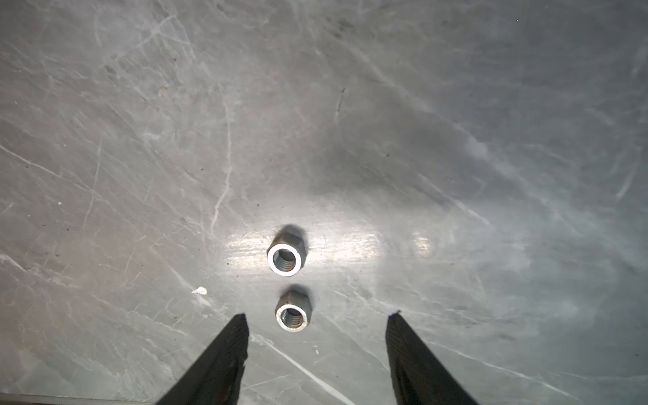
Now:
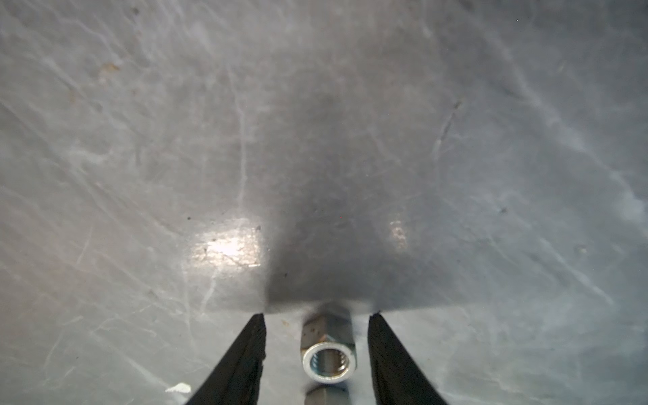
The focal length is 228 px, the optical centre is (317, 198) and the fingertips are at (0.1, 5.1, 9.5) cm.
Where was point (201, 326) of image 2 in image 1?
[211, 243]
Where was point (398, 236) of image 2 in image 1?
[323, 176]
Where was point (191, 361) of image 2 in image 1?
[206, 270]
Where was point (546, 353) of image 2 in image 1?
[448, 267]
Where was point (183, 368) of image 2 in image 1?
[201, 274]
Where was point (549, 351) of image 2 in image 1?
[450, 265]
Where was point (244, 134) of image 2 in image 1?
[228, 117]
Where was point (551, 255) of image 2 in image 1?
[429, 186]
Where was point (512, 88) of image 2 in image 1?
[373, 77]
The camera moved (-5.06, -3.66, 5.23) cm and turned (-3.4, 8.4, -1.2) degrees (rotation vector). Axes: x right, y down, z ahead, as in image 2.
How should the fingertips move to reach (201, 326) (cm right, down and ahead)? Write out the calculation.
In image 1: (211, 243)
Lens distortion: small
Without the rotation = (211, 243) rotated by (3.4, -8.4, 1.2) degrees = (168, 230)
Parallax in y = 230 - 326 = -96 px
Pixels from centre = 230 - 198 = 32 px
Depth = (focal length * move down - pixels from centre * move ahead) / parallax = (228 * (-3.66) - 32 * 5.23) / (-96) = (-834.48 - 167.36) / (-96) = -1001.84 / (-96) = 10.4 cm
Right of the camera ~ -5.3 cm
Down from the camera ~ 5.5 cm
Offset = (right, down, depth) - fingertips = (-5.3, 5.5, 10.4) - (0.1, 5.1, 9.5) = (-5.4, 0.4, 0.9) cm
Between the fingers? no
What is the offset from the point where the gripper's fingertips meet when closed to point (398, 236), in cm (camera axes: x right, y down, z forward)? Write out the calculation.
In image 1: (323, 176)
Lens distortion: small
Without the rotation = (323, 176) rotated by (3.4, -8.4, 1.2) degrees = (290, 162)
Parallax in x = 290 - 398 = -108 px
Pixels from centre = 290 - 317 = -27 px
Depth = (focal length * move right - pixels from centre * move ahead) / parallax = (228 * (-5.06) - (-27) * 5.23) / (-108) = (-1153.68 - (-141.21)) / (-108) = -1012.47 / (-108) = 9.4 cm
Right of the camera = (x - centre x) * depth / focal length = (398 - 317) * 9.4 / 228 = 3.3 cm
Down from the camera = (y - centre y) * depth / focal length = (236 - 198) * 9.4 / 228 = 1.6 cm
Offset = (right, down, depth) - fingertips = (3.3, 1.6, 9.4) - (0.1, 5.1, 9.5) = (3.2, -3.5, -0.1) cm
Between the fingers? no
